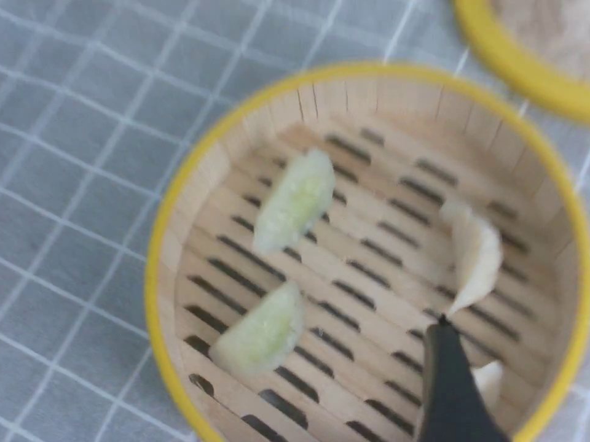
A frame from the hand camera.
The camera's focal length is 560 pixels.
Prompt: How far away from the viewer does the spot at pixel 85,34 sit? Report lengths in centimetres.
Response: Estimated at 42.5 cm.

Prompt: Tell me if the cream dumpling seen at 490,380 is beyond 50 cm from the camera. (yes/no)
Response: no

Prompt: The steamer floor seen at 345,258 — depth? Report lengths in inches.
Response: Depth: 12.6 in.

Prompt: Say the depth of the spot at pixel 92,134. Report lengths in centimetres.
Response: About 39.6 cm from the camera.

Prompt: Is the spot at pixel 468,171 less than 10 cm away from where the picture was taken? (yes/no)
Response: no

